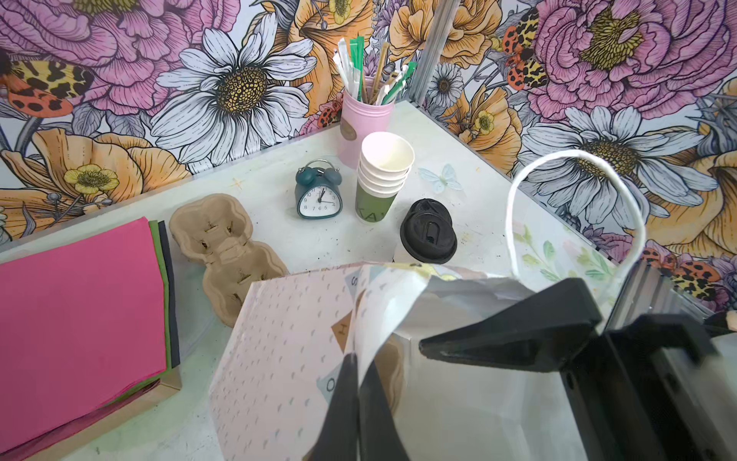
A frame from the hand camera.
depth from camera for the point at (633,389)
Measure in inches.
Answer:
4.2
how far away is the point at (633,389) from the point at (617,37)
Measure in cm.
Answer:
68.0
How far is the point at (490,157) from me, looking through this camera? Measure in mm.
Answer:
789
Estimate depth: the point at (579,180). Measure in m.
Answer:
0.644
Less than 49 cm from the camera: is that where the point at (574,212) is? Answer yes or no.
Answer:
no
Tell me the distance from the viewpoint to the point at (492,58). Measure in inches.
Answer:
26.5
